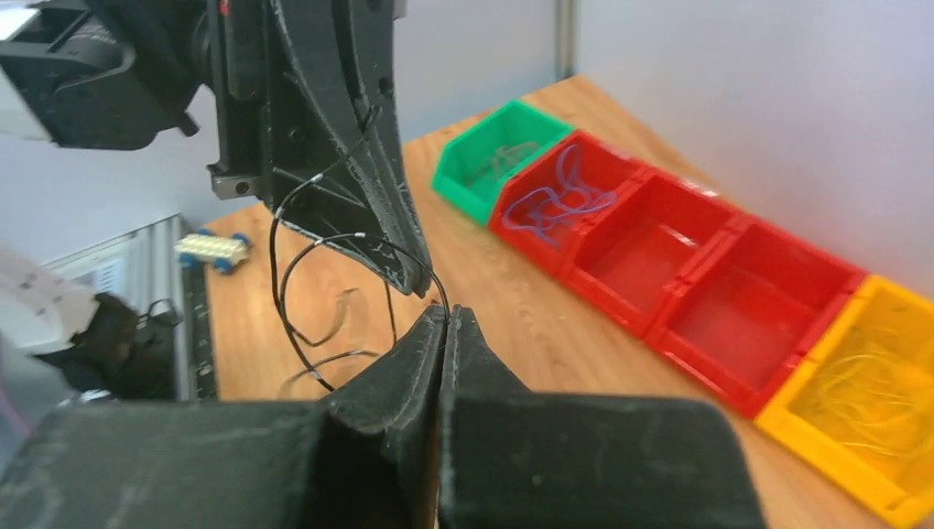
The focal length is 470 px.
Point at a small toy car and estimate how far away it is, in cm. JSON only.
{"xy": [208, 248], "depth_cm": 68.2}
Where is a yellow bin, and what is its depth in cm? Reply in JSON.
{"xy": [847, 413], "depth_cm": 44.2}
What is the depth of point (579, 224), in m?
0.543
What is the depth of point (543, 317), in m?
0.567
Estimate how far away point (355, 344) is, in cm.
58.3
